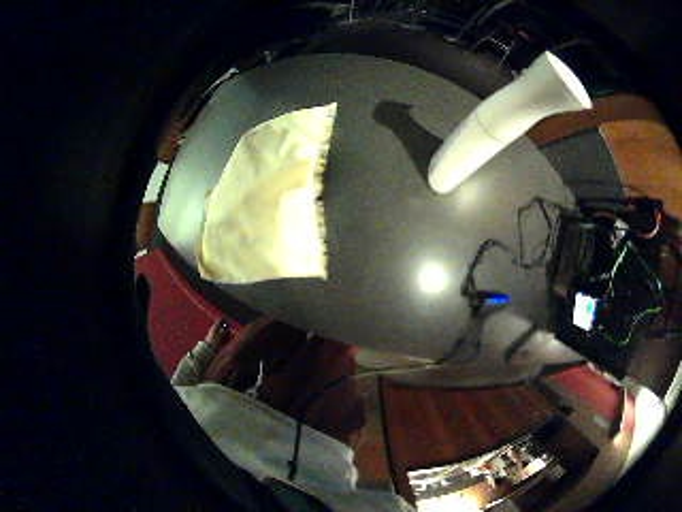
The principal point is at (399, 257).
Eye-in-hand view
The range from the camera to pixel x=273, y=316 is 11 inches.
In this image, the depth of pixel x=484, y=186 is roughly 13 inches.
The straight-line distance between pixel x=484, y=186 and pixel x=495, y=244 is 5 inches.
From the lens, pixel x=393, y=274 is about 12 inches away.
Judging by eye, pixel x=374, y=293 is 12 inches from the camera.
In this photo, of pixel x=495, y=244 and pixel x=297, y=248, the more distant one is pixel x=495, y=244.
